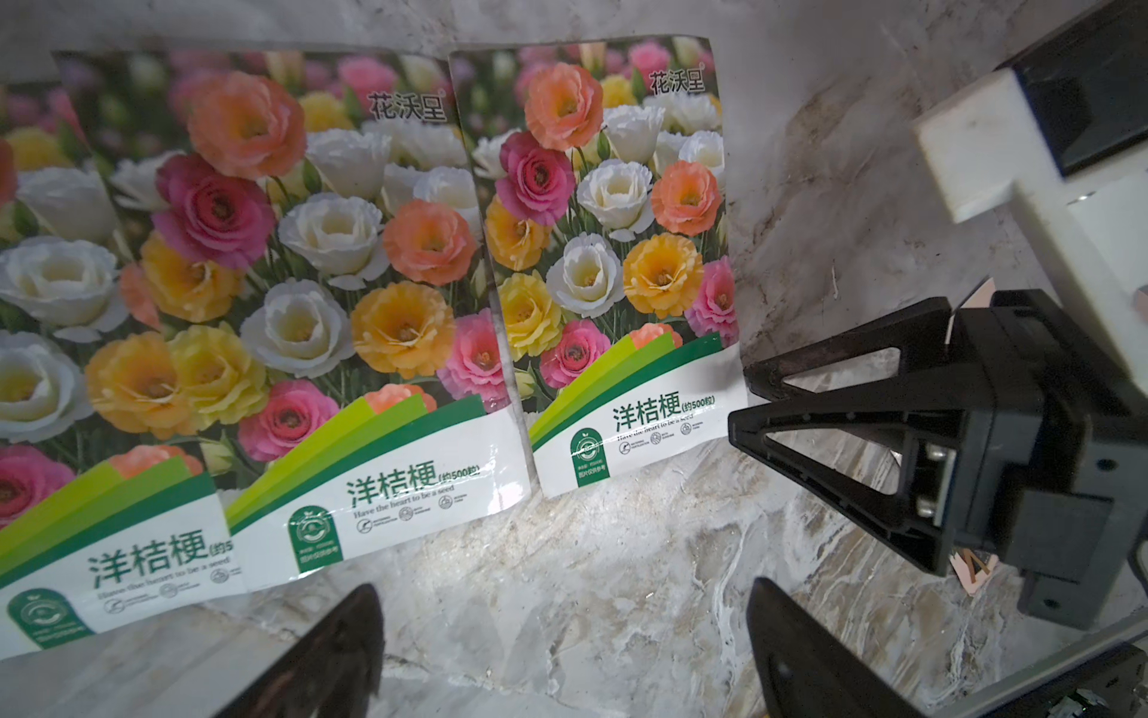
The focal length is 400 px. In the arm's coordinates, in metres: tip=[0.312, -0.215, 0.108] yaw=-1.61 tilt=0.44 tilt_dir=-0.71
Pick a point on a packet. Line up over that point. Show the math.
Packet: at (592, 128)
Where the gripper would land: (512, 469)
Offset right in the picture: about 0.037 m
Offset up in the picture: about 0.137 m
Picture right, in the arm's axes = (cos(yaw), sin(yaw)) = (cos(-1.61), sin(-1.61)) = (-0.039, -0.999)
Picture up, in the arm's axes = (-sin(yaw), cos(yaw)) = (0.999, -0.039)
Move = offset right * picture right + offset up * picture up = 0.037 * (-0.039, -0.999) + 0.137 * (0.999, -0.039) = (0.135, -0.042) m
New position = tip + move = (0.312, -0.215) + (0.135, -0.042) = (0.447, -0.257) m
Length of the move = sqrt(0.135^2 + (-0.042)^2) = 0.141 m
Already lined up (within 0.02 m)? 0.141 >= 0.02, so no
